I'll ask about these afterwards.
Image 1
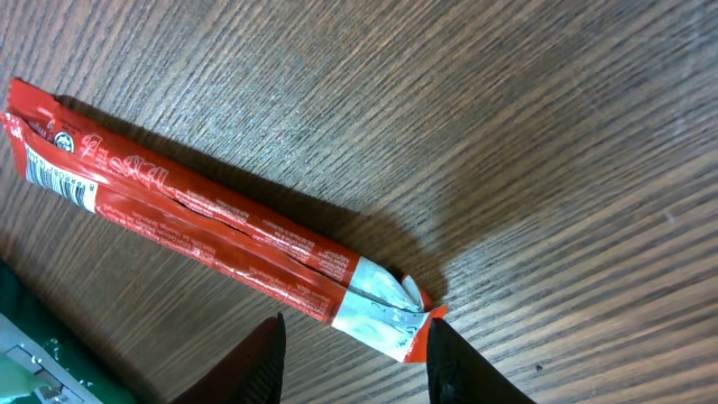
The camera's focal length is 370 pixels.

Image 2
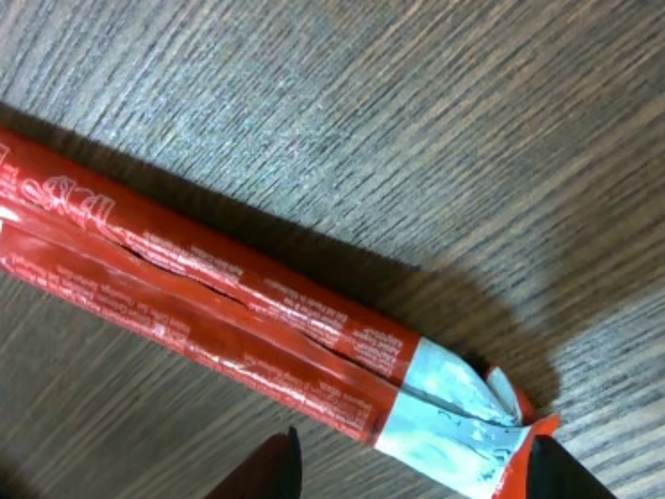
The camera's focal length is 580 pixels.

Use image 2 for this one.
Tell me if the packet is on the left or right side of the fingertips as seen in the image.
left
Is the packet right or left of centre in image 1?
left
